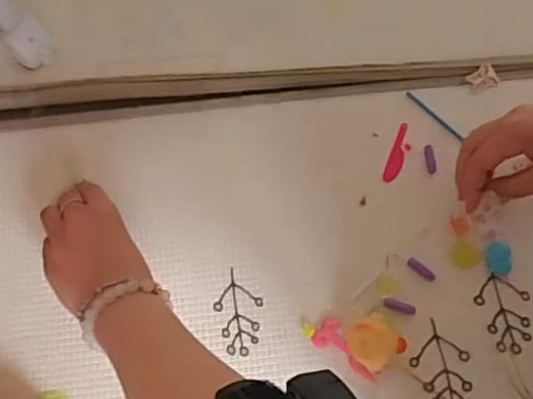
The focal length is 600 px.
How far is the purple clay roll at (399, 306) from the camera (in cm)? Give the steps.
Edge pixels: (382, 300), (416, 312)
Actual size across the view ≈ 2.8 cm
Size in pixels = sqrt((416 - 382)^2 + (312 - 300)^2) = 36 px
Depth = focal length * actual size / size in pixels = 600 * 2.8 / 36 = 46.7 cm
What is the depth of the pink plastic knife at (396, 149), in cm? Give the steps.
Edge pixels: (407, 123), (385, 183)
Actual size across the view ≈ 5.4 cm
Size in pixels = sqrt((407 - 385)^2 + (183 - 123)^2) = 64 px
Depth = focal length * actual size / size in pixels = 600 * 5.4 / 64 = 50.6 cm
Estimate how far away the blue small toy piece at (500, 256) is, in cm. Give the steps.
Edge pixels: (499, 241), (499, 275)
Actual size across the view ≈ 2.8 cm
Size in pixels = 275 - 241 = 34 px
Depth = focal length * actual size / size in pixels = 600 * 2.8 / 34 = 49.4 cm
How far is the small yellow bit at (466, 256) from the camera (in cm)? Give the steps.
Edge pixels: (449, 254), (482, 254)
Actual size across the view ≈ 2.6 cm
Size in pixels = 482 - 449 = 33 px
Depth = focal length * actual size / size in pixels = 600 * 2.6 / 33 = 47.3 cm
